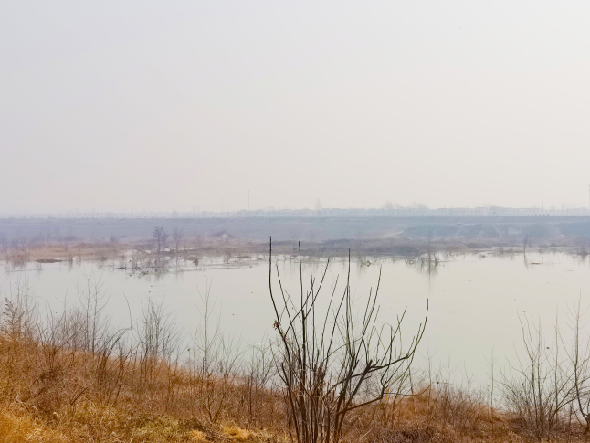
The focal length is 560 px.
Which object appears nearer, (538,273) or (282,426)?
(282,426)

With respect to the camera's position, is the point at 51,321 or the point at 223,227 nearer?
the point at 51,321

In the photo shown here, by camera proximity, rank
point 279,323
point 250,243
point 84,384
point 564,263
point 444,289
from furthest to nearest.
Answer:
point 250,243 > point 564,263 > point 444,289 > point 84,384 > point 279,323

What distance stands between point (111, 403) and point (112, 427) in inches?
62.2

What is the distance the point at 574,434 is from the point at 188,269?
25.5 m

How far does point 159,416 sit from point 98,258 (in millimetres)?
33333

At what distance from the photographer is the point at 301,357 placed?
4.96m

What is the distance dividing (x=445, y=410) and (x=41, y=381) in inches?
234

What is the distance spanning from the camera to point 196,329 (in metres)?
17.3

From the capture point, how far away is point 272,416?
28.3 ft

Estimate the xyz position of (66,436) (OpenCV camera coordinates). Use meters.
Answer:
(-1.78, 1.70, 4.69)

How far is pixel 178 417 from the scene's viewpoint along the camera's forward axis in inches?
261

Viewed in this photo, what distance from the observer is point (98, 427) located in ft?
18.2

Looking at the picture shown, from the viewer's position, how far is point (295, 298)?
2006 cm

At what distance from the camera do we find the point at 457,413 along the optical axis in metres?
9.67

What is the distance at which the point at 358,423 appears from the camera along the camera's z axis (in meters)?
8.42

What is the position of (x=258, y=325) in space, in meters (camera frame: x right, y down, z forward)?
(-1.12, 3.30, 18.02)

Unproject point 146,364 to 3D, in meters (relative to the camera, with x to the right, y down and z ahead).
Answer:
(-3.04, 3.00, 12.20)

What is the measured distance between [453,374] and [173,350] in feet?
22.9

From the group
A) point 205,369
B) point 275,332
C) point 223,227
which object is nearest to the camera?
point 205,369

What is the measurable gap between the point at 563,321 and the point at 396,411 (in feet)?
29.3

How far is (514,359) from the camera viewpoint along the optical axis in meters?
14.2

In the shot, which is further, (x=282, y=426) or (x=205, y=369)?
(x=205, y=369)
